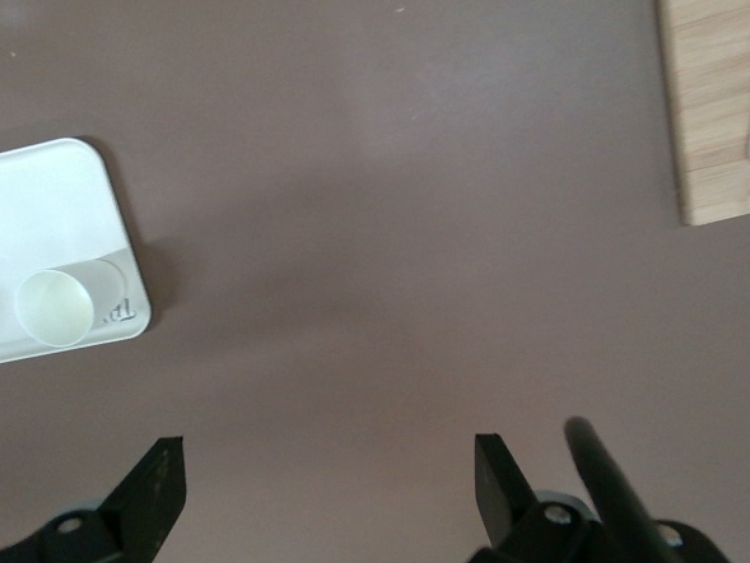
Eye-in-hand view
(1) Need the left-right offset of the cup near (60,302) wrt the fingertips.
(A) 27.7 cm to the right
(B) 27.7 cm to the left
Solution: B
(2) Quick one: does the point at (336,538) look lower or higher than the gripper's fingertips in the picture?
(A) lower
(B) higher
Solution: A
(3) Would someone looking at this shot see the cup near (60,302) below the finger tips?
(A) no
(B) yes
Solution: A
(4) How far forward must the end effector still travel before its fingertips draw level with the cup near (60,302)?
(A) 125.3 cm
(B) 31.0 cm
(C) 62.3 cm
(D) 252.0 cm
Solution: B
